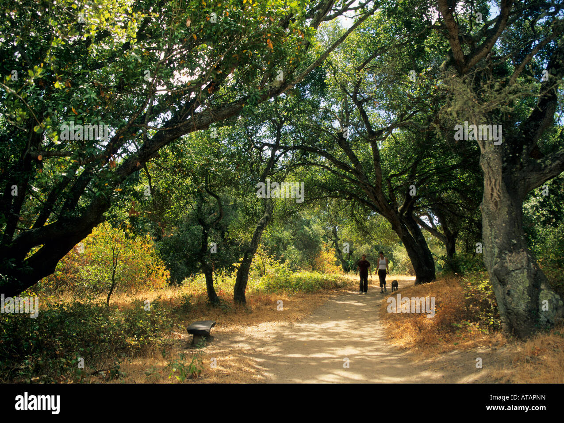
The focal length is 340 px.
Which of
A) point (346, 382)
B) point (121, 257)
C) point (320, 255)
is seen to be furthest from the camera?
point (320, 255)

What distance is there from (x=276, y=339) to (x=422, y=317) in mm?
4008

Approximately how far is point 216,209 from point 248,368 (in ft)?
32.8

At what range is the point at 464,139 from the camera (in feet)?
34.3

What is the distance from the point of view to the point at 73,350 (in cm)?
658

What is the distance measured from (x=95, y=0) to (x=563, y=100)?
9.23 m

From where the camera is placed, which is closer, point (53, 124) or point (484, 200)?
point (53, 124)

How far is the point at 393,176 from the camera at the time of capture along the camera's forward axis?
14.8 m

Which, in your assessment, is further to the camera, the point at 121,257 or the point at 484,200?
the point at 121,257

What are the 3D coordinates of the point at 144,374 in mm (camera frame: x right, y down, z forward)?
(-2301, 2737, 5775)

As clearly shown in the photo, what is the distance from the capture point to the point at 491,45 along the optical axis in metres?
7.74

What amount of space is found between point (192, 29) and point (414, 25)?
21.4 ft

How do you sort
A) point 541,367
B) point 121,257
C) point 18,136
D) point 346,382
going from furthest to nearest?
point 121,257
point 18,136
point 346,382
point 541,367

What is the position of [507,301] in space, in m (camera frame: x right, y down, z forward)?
(4.34, 1.74, 6.64)

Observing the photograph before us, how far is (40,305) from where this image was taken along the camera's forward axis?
9.35m

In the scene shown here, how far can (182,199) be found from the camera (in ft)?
40.4

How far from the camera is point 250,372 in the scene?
6.38 m

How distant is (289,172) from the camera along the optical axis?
1596 cm

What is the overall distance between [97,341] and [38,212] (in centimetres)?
356

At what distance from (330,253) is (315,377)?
2249cm

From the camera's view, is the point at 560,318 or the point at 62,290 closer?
the point at 560,318

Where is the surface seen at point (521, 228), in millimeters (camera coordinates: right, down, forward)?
(4911, 359, 7080)

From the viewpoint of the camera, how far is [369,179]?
53.1 feet
